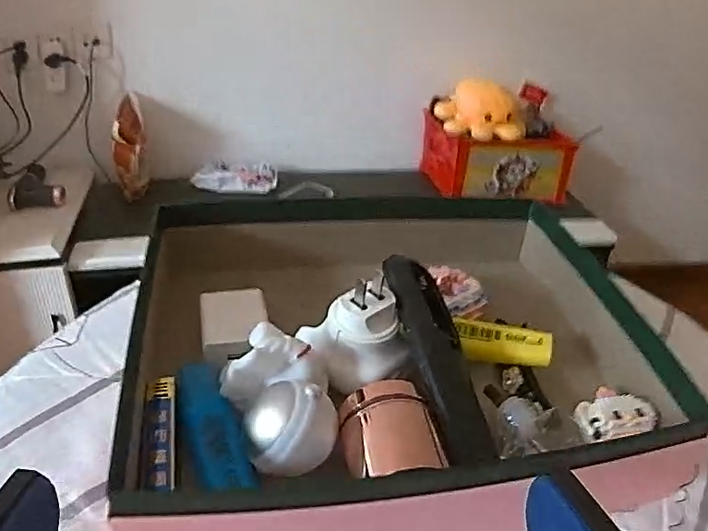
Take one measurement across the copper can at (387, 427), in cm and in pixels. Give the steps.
Physical size ≈ 4.1 cm
Edge pixels: (339, 435), (431, 420)
Size in the image = √((431 - 339)² + (435 - 420)²) = 93 px
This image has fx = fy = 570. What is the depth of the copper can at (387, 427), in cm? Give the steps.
Depth = focal length × physical size / size in the image = 570 × 4.1 / 93 = 25.1 cm
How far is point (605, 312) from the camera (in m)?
0.312
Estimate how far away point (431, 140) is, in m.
1.290
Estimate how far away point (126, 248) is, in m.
1.047
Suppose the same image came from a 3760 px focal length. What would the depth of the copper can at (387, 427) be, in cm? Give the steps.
Depth = focal length × physical size / size in the image = 3760 × 4.1 / 93 = 165.8 cm
